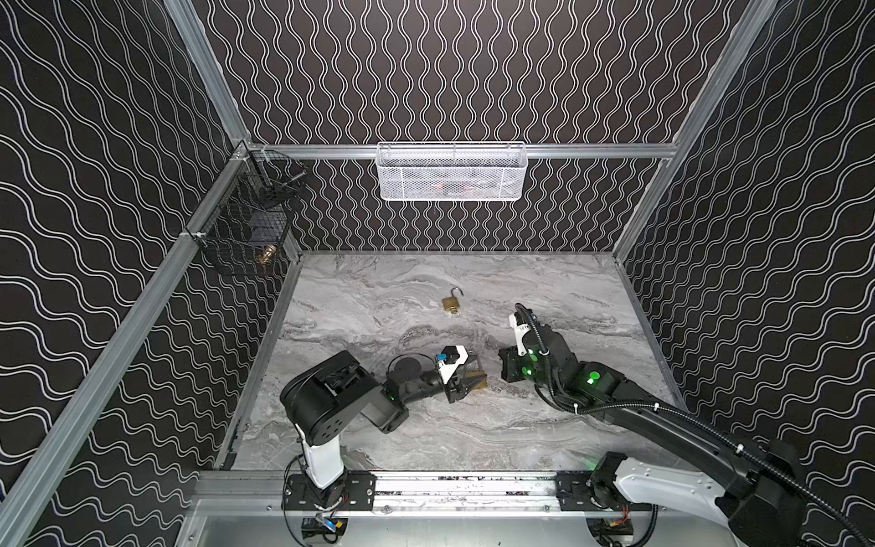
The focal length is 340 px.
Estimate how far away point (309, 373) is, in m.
0.520
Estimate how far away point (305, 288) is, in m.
1.134
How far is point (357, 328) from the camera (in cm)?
103.5
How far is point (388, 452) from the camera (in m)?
0.817
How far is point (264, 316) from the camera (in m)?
1.075
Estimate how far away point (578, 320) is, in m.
1.054
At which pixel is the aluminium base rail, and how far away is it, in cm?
(400, 497), 75.9 cm
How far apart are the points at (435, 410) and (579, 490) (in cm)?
37.1
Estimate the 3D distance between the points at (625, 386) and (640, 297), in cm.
74.2
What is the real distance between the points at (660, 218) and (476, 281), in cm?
60.6
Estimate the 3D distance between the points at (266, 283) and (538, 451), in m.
0.927
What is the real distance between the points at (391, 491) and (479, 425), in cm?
25.3
